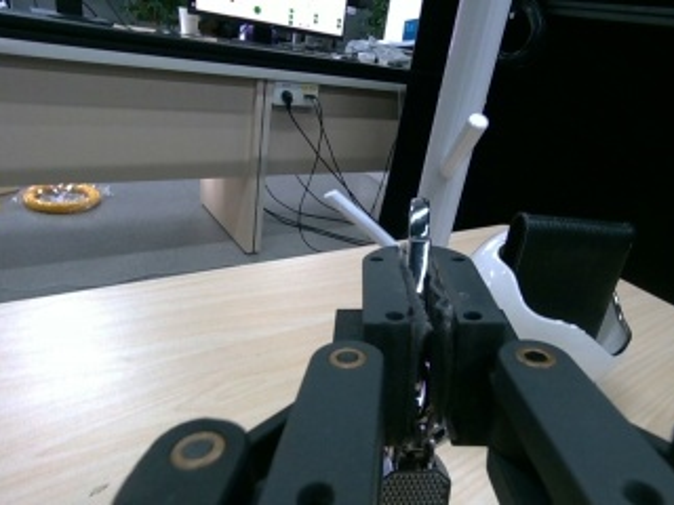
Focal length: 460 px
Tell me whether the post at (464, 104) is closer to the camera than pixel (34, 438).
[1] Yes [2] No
1
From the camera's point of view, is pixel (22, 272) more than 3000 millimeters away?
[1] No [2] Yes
1
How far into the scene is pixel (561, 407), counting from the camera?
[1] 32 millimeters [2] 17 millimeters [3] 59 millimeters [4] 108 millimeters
3
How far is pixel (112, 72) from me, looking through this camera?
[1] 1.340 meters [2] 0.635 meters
1
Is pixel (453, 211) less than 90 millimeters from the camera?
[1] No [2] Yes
1
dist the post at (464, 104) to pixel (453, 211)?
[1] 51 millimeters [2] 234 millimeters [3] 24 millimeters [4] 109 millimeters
1
